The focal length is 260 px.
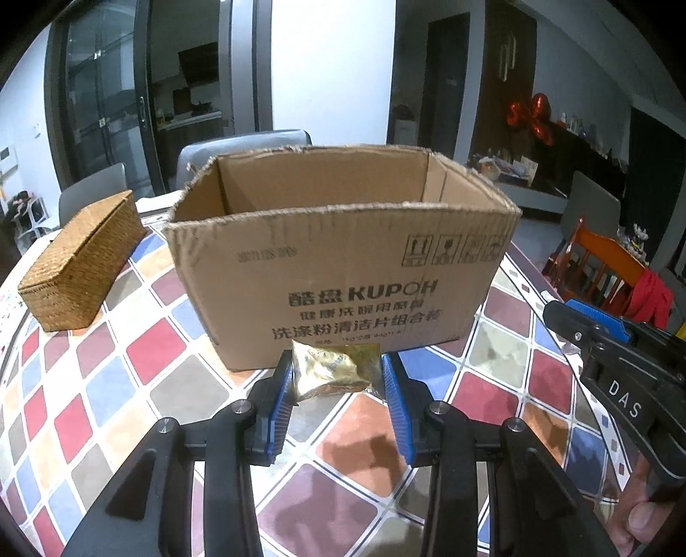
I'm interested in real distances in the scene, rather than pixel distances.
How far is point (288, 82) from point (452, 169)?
3.862 feet

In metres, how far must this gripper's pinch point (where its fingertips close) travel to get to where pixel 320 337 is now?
0.067

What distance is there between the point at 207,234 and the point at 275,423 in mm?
96

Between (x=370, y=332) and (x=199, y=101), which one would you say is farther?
(x=199, y=101)

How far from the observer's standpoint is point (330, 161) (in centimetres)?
23.8

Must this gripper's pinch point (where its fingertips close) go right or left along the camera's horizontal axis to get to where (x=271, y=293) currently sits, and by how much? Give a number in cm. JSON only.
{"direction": "left", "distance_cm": 4.1}

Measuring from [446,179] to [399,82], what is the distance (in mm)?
3605

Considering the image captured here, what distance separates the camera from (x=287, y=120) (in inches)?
42.27

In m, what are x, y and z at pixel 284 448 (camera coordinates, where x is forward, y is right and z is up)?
(0.172, -0.041, -0.119)

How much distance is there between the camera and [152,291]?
28.9cm

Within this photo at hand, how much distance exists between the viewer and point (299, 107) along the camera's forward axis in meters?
1.036

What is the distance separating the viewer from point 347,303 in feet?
0.569

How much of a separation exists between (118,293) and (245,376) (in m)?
0.257

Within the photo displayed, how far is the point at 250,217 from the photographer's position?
0.390 ft

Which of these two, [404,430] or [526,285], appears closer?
[404,430]

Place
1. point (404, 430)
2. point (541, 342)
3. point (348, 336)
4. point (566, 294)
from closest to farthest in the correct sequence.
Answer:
point (404, 430) < point (348, 336) < point (541, 342) < point (566, 294)

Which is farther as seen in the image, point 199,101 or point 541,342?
point 199,101

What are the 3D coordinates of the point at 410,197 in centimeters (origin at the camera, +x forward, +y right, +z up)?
(28.1, 8.0, 10.7)

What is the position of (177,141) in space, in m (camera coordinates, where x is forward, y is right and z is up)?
(2.427, -2.009, 1.859)

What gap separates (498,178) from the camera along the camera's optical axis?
1.810 m

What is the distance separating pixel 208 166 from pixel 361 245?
160 mm

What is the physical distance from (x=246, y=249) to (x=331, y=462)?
0.158 m

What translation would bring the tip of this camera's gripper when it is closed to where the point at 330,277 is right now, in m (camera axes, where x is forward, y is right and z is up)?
(0.024, -0.005, 0.043)

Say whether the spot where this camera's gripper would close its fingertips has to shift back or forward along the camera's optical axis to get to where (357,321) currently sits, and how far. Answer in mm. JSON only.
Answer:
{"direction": "forward", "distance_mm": 59}

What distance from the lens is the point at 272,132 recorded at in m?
0.577

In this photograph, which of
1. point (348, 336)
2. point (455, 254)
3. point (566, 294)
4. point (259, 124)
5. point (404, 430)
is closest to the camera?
point (404, 430)

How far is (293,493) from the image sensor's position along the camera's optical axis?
0.478 feet
